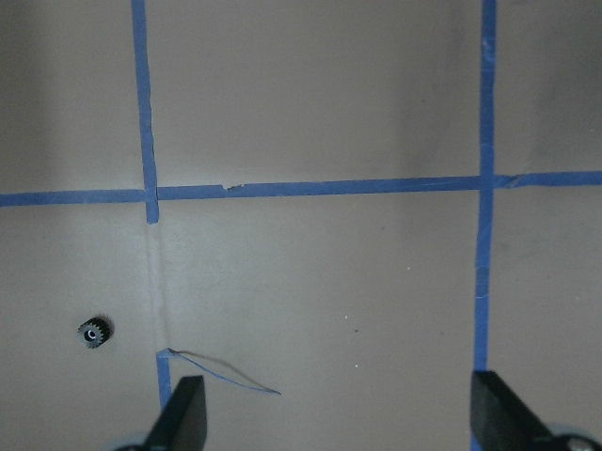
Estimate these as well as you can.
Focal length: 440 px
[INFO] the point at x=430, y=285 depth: 326 millimeters.
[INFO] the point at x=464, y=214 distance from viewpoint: 317 millimeters.
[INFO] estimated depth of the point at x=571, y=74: 299 millimeters.
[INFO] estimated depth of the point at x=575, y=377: 330 millimeters.
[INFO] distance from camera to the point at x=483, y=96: 304 millimeters.
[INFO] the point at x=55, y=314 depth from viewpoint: 348 millimeters.
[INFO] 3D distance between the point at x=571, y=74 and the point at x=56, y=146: 373 millimeters.
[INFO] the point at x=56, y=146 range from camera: 328 millimeters.
